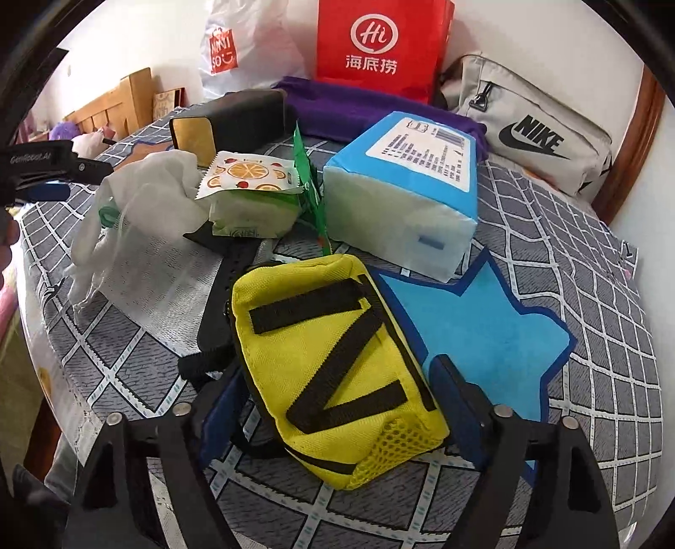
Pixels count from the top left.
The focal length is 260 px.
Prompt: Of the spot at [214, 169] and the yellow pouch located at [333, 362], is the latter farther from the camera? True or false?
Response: False

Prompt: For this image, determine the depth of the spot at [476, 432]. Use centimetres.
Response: 6.3 cm

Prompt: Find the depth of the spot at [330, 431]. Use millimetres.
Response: 79 mm

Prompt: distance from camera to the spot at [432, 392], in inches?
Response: 3.9 in

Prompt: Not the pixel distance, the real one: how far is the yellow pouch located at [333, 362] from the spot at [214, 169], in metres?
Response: 0.136 m

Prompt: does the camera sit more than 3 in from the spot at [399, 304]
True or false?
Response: True

